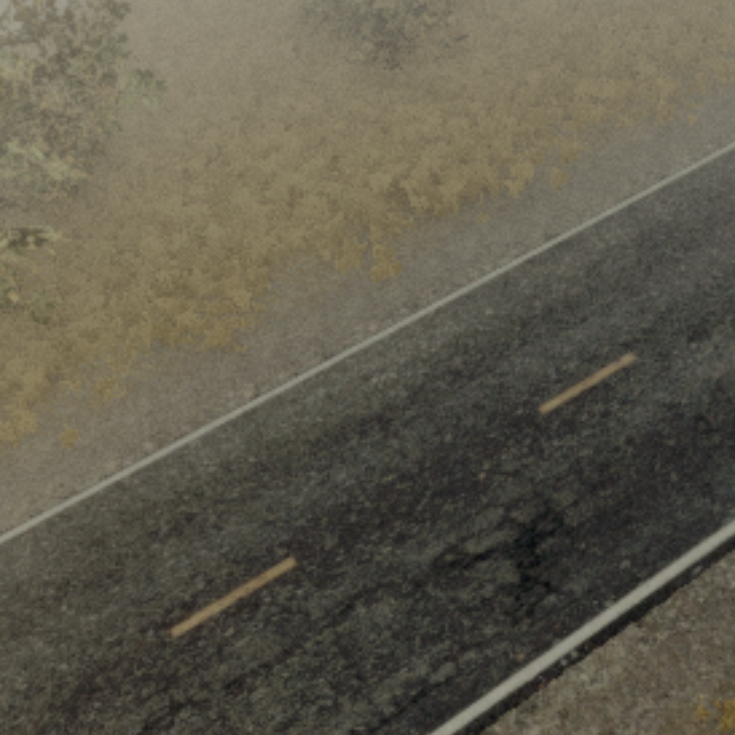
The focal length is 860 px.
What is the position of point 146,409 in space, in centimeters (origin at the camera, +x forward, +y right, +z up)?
(1696, -441, -88)

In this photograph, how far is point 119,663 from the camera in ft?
42.0

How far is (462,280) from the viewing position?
18609mm

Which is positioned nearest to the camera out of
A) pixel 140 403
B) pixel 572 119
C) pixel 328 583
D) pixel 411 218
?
pixel 328 583

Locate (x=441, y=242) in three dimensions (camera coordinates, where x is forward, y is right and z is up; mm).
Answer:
(19616, 1634, 2731)

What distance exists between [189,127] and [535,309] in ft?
38.9

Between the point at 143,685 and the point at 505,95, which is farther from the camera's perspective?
the point at 505,95

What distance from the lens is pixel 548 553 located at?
1346 cm

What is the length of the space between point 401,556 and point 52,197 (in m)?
11.8

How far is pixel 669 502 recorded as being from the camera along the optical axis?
13.9 metres

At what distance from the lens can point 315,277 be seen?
19255 millimetres

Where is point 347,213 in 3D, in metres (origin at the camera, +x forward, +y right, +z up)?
(21.06, -0.51, 3.64)

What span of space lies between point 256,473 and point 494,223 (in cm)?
848

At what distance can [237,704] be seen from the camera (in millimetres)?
12190

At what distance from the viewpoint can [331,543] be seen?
1395 cm

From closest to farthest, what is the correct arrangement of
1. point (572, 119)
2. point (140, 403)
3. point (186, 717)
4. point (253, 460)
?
point (186, 717)
point (253, 460)
point (140, 403)
point (572, 119)

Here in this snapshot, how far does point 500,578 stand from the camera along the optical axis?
13239 millimetres

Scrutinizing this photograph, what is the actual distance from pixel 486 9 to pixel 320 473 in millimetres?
18290

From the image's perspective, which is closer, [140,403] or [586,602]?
[586,602]

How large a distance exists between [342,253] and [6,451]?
8.23m

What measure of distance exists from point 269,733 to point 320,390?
22.0ft

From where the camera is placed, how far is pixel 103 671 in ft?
41.8

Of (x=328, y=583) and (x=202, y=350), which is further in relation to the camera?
(x=202, y=350)
